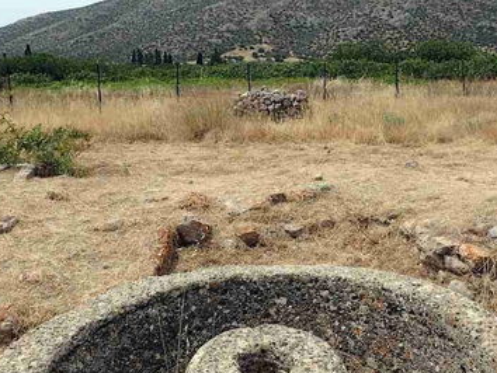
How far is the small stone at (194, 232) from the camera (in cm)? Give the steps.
Edge pixels: (175, 232), (212, 232)
Physical size ≈ 35.6 cm
Apparent size = 212 - 175 = 37 px
Focal length ≈ 620 px
Depth = focal length · physical size / apparent size = 620 · 35.6 / 37 = 596.5 cm
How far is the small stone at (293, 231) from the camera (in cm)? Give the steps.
Edge pixels: (284, 230), (304, 232)
Physical size ≈ 20.0 cm
Apparent size = √((304 - 284)² + (232 - 230)²) = 20 px
Depth = focal length · physical size / apparent size = 620 · 20.0 / 20 = 620.0 cm
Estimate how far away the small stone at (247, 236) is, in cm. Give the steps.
Edge pixels: (236, 236), (261, 236)
Physical size ≈ 24.0 cm
Apparent size = 261 - 236 = 25 px
Depth = focal length · physical size / apparent size = 620 · 24.0 / 25 = 595.2 cm
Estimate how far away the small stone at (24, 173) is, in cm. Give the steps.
Edge pixels: (14, 175), (34, 175)
Physical size ≈ 26.2 cm
Apparent size = 34 - 14 = 20 px
Depth = focal length · physical size / apparent size = 620 · 26.2 / 20 = 812.2 cm
